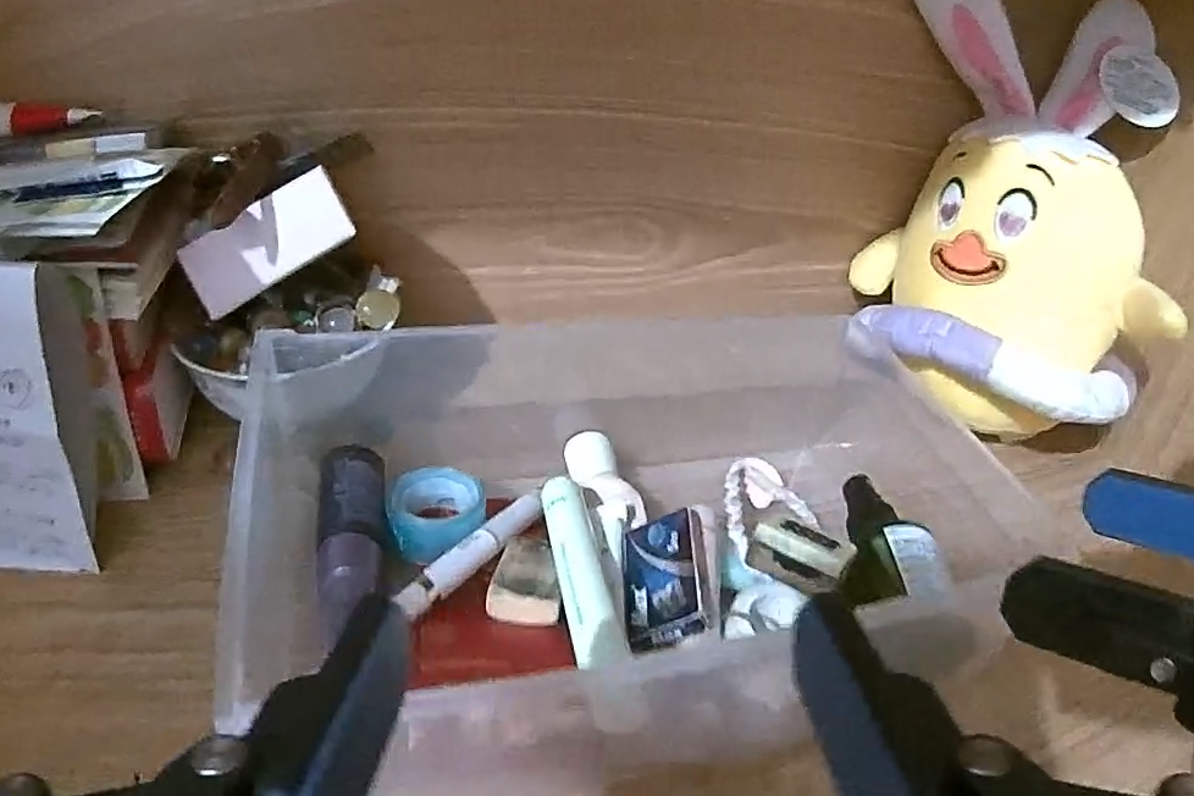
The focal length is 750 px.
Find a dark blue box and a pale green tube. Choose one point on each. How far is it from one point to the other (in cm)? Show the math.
Dark blue box: at (667, 581), depth ≈ 25.0 cm
Pale green tube: at (584, 591), depth ≈ 23.6 cm
Gap across the image ≈ 2.8 cm
Depth gap = 25.0 − 23.6 = 1.4 cm
Distance = √(gap across the image² + depth gap²) = √(2.8² + 1.4²) = 3.1 cm
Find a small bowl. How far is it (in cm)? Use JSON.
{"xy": [214, 385], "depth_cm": 28.3}
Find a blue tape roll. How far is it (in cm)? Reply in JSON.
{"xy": [432, 508], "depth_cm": 28.7}
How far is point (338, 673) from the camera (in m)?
0.089
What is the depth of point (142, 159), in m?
0.227
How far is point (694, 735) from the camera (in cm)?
20.2
